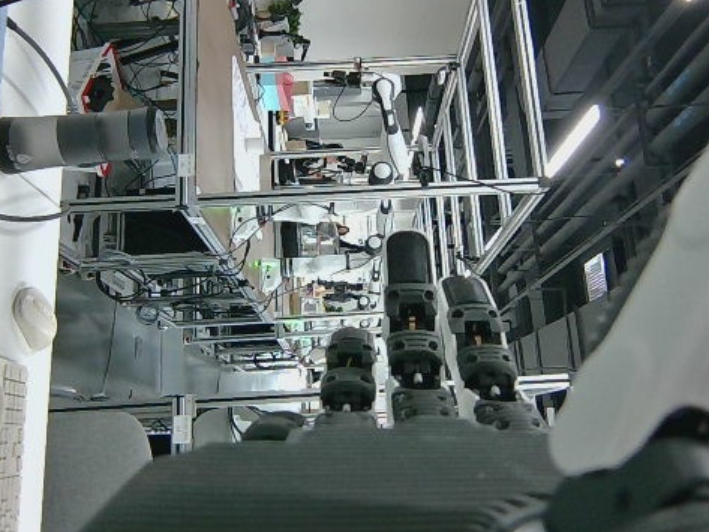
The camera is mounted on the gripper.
From the viewpoint of this shot, is the point at [24, 221] under 20 inches away? Return a boolean. -> False
Tell me the distance from the viewpoint to the point at [242, 204]. A rough figure will do. Spell it out. -> Ninety-one inches.
what is distance of the point at [30, 481] to the camera
A rough figure will do. Spell it out. -> Forty inches.
depth from camera for the point at [394, 339]
A rough figure will do. Spell it out. -> Ten inches.
Determine the distance from the point at [24, 221] to the point at [42, 451]. A rough figure will do. Spell it out. -> Fourteen inches.
